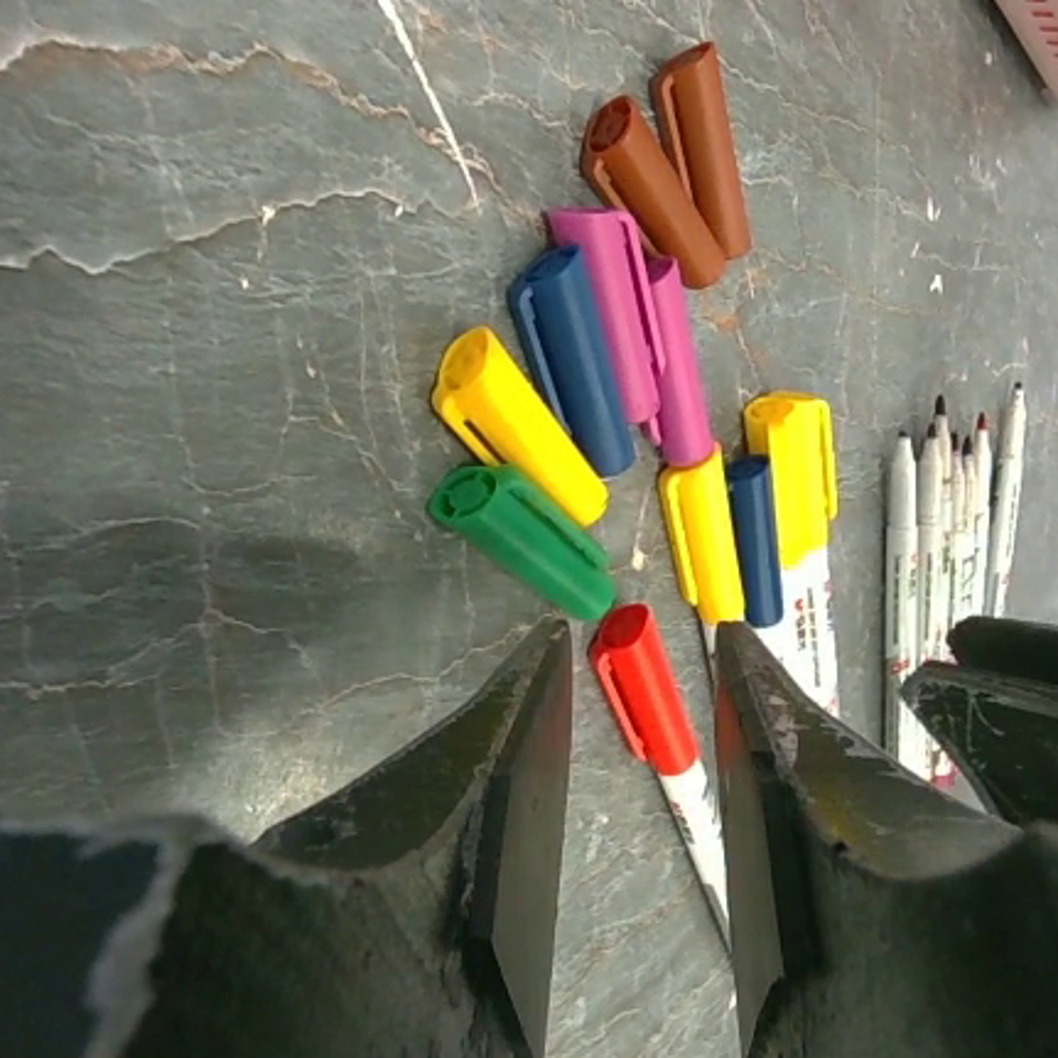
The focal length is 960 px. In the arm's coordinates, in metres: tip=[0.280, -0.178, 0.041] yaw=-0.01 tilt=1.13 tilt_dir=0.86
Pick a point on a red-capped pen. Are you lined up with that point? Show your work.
Red-capped pen: at (627, 654)
Going straight down, the gripper lands at: (487, 615)
Gap right in the picture ≈ 0.028 m
Gap up in the picture ≈ -0.012 m
Picture right, in the arm's axes = (cos(yaw), sin(yaw)) = (cos(-0.01), sin(-0.01)) = (1.000, -0.010)
Picture up, in the arm's axes = (-sin(yaw), cos(yaw)) = (0.010, 1.000)
Move = gap right × picture right + gap up × picture up = 0.028 × (1.000, -0.010) + (-0.012) × (0.010, 1.000) = (0.028, -0.012) m
Goal = tip + move = (0.280, -0.178) + (0.028, -0.012) = (0.308, -0.190) m
Length of the move = √(0.028² + (-0.012)²) = 0.030 m
Lined up (within 0.02 m)? 0.030 ≥ 0.02, so no
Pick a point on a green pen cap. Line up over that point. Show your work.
Green pen cap: at (489, 506)
Going straight down, the gripper lands at: (487, 615)
Gap right in the picture ≈ -0.010 m
Gap up in the picture ≈ 0.021 m
Picture right, in the arm's axes = (cos(yaw), sin(yaw)) = (cos(-0.01), sin(-0.01)) = (1.000, -0.010)
Picture up, in the arm's axes = (-sin(yaw), cos(yaw)) = (0.010, 1.000)
Move = gap right × picture right + gap up × picture up = -0.010 × (1.000, -0.010) + 0.021 × (0.010, 1.000) = (-0.010, 0.021) m
Goal = tip + move = (0.280, -0.178) + (-0.010, 0.021) = (0.270, -0.157) m
Length of the move = √((-0.010)² + 0.021²) = 0.023 m
Already lined up (within 0.02 m)? 0.023 ≥ 0.02, so no
